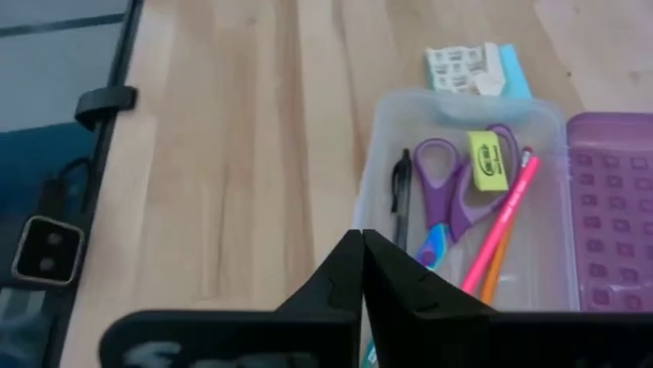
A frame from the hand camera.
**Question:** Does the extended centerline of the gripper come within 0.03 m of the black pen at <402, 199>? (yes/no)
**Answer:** no

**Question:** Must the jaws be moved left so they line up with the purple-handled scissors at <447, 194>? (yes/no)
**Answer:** no

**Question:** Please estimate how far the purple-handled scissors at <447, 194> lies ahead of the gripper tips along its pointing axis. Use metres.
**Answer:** 0.128

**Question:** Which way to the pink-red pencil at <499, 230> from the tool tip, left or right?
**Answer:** right

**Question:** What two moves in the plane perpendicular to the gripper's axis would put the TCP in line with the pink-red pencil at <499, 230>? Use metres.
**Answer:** right: 0.105 and down: 0.051

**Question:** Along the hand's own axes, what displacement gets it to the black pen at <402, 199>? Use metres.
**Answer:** right: 0.044, down: 0.040 and forward: 0.130

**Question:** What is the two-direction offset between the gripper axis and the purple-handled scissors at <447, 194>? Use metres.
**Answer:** right: 0.076 and down: 0.035

